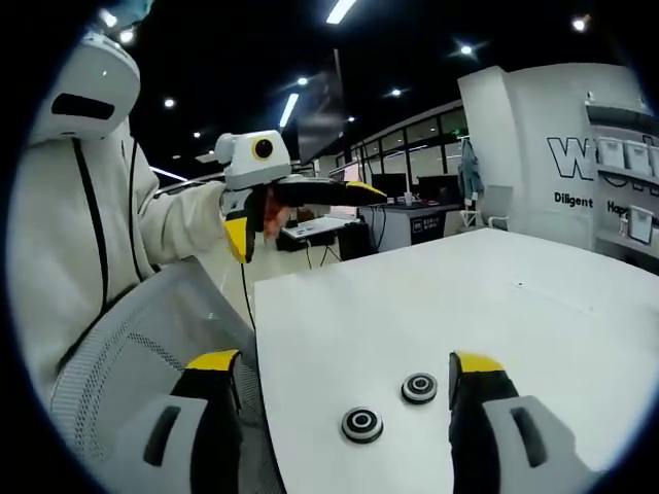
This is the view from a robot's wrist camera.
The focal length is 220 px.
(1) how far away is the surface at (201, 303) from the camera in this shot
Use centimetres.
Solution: In camera coordinates, the surface at (201, 303) has a depth of 29.2 cm.
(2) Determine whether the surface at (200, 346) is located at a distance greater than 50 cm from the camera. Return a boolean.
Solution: False
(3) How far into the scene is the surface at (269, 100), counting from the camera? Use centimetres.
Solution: Along the camera's viewing axis, the surface at (269, 100) is 268.5 cm out.
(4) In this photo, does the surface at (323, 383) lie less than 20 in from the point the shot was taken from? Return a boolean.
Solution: True
